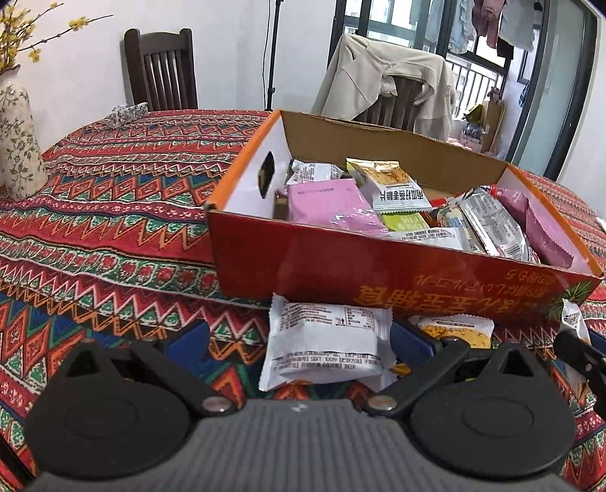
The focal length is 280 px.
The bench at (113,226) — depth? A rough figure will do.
0.22 meters.
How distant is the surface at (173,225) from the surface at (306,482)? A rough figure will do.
0.24 meters.
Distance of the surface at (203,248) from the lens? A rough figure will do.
0.22 meters.
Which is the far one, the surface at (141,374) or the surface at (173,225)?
The surface at (173,225).
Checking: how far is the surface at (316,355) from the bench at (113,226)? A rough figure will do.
0.22 meters.
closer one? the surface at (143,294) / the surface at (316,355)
The surface at (316,355).
